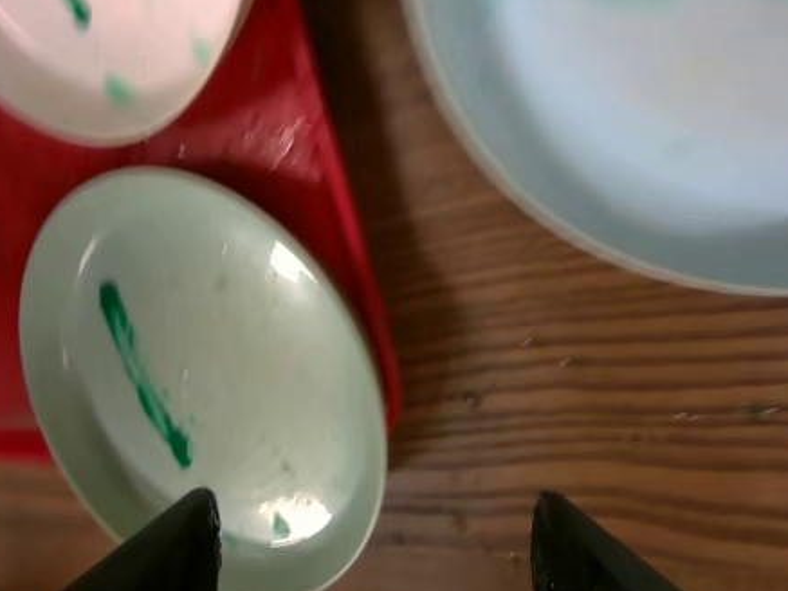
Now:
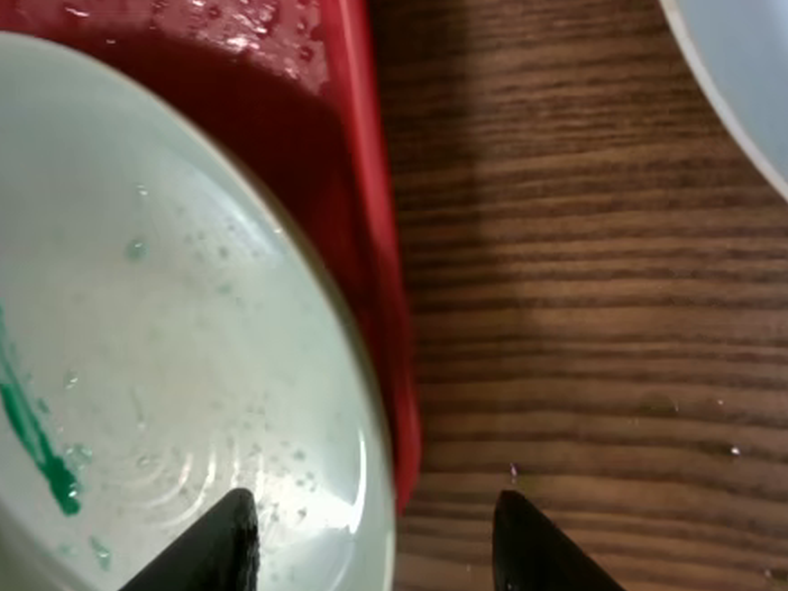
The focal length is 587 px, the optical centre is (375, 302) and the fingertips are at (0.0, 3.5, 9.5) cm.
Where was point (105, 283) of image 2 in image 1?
[202, 307]
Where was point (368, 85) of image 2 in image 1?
[341, 179]
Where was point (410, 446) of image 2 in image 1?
[393, 383]
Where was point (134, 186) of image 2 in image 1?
[220, 245]
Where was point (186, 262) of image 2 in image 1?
[251, 288]
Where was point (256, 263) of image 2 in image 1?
[292, 283]
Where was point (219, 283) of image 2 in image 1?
[271, 299]
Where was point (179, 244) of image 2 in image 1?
[246, 277]
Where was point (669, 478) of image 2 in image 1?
[554, 386]
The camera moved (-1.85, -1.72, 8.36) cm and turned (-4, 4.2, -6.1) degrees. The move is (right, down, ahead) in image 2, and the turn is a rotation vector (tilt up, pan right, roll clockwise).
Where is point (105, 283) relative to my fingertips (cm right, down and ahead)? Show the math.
Match in image 1: (202, 307)
Lens distortion: small
Without the rotation = (202, 307) rotated by (4, -4.2, 6.1) degrees = (156, 244)
Disparity in x = 156 - 105 = 51 px
Pixels from centre = 156 - 375 = -219 px
Depth = (focal length * move right - pixels from centre * move ahead) / disparity = (587 * (-1.85) - (-219) * 8.36) / 51 = (-1085.95 - (-1830.84)) / 51 = 744.89 / 51 = 14.6 cm
Right of the camera = (x - centre x) * depth / focal length = (105 - 375) * 14.6 / 587 = -6.7 cm
Down from the camera = (y - centre y) * depth / focal length = (283 - 302) * 14.6 / 587 = -0.5 cm
From the fingertips = (right, down, depth) - fingertips = (-6.7, -0.5, 14.6) - (0.0, 3.5, 9.5) = (-6.7, -4.0, 5.1) cm
Would closing now pinch that exact spot? no
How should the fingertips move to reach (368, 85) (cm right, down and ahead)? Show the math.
Match in image 1: (341, 179)
Lens distortion: small
Without the rotation = (341, 179) rotated by (4, -4.2, 6.1) degrees = (312, 129)
Disparity in x = 312 - 368 = -56 px
Pixels from centre = 312 - 375 = -63 px
Depth = (focal length * move right - pixels from centre * move ahead) / disparity = (587 * (-1.85) - (-63) * 8.36) / (-56) = (-1085.95 - (-526.68)) / (-56) = -559.27 / (-56) = 10.0 cm
Right of the camera = (x - centre x) * depth / focal length = (368 - 375) * 10.0 / 587 = -0.1 cm
Down from the camera = (y - centre y) * depth / focal length = (85 - 302) * 10.0 / 587 = -3.7 cm
From the fingertips = (right, down, depth) - fingertips = (-0.1, -3.7, 10.0) - (0.0, 3.5, 9.5) = (-0.1, -7.2, 0.5) cm
Would closing now pinch that exact spot? no
